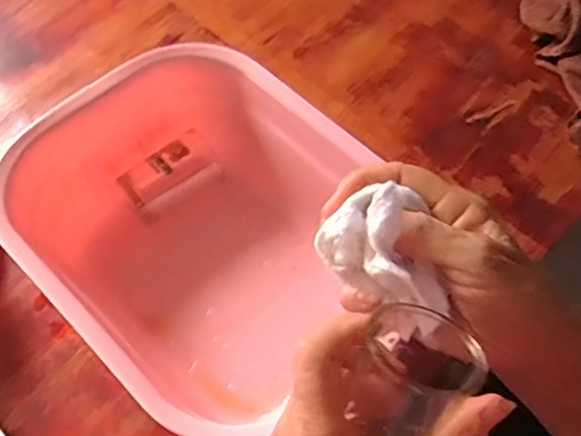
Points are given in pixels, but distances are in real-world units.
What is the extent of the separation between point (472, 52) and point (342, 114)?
0.167m

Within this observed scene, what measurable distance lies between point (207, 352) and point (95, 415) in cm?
9.8

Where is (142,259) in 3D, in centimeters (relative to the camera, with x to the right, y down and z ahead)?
(-12.8, 3.6, 54.3)

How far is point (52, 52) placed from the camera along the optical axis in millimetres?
679

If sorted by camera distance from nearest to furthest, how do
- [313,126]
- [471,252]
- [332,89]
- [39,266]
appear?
[471,252]
[39,266]
[313,126]
[332,89]

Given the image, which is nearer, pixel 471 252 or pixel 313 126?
pixel 471 252

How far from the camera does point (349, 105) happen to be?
0.633 meters

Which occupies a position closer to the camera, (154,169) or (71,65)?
(154,169)

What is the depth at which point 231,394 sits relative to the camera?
0.479 meters

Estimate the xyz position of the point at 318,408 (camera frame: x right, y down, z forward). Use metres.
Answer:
(0.012, 0.080, 0.258)

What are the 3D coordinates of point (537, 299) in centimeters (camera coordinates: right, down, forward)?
(11.5, 3.8, 29.0)

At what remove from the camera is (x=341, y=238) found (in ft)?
0.980

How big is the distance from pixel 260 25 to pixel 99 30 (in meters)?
0.175

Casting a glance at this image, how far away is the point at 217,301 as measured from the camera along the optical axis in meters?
0.526

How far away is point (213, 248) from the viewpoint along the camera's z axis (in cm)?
55.4

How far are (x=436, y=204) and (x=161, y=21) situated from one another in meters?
0.491

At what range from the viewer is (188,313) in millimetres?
521

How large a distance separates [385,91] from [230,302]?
10.81 inches

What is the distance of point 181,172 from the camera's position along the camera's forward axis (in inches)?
20.98

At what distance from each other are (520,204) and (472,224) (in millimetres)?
295

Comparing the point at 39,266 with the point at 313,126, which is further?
the point at 313,126

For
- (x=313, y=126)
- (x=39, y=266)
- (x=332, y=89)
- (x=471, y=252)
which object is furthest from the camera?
(x=332, y=89)

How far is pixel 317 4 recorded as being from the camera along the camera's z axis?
0.717 metres
